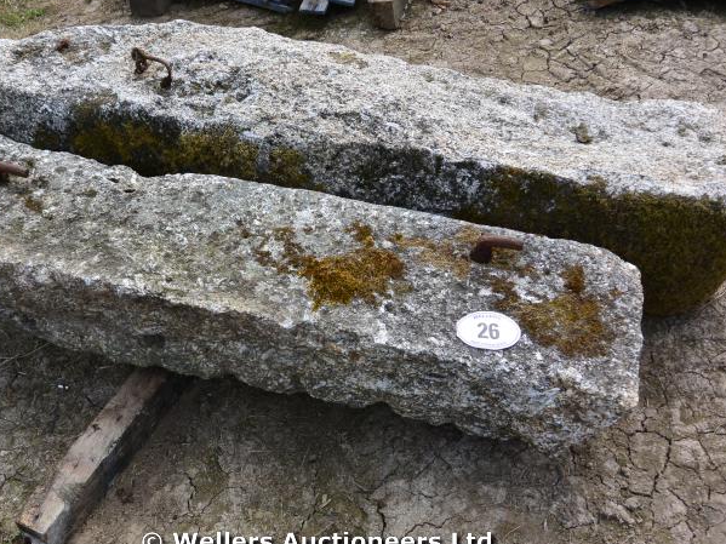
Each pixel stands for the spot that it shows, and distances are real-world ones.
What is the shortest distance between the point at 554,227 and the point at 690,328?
888mm

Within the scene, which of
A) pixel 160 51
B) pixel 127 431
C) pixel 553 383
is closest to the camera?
pixel 553 383

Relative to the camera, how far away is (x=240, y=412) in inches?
113

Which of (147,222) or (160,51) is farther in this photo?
(160,51)

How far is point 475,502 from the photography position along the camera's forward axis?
8.63 feet

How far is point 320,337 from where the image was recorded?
2293 millimetres

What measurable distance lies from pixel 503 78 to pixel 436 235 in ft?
8.06

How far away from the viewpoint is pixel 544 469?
2722 millimetres

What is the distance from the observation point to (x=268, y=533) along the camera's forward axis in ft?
8.34

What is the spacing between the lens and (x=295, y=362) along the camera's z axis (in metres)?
2.40

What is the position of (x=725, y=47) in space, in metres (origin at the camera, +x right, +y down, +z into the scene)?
(2.31, -1.43, 4.71)

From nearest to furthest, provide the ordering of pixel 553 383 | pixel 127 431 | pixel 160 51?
1. pixel 553 383
2. pixel 127 431
3. pixel 160 51

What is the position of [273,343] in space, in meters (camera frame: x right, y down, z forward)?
(-0.30, 0.24, 2.35)

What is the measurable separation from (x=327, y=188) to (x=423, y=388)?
959 mm

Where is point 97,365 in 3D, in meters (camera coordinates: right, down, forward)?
(-1.15, 0.40, 3.02)

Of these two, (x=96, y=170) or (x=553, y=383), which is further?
(x=96, y=170)

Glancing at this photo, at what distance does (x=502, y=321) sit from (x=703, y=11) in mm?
3753

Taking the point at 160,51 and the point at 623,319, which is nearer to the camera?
the point at 623,319

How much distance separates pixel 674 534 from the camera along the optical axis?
2.57 metres

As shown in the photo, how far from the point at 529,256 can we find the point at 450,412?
0.60 m

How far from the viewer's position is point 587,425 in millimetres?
2284

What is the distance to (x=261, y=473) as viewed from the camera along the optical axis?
269cm

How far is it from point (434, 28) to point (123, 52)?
8.10ft
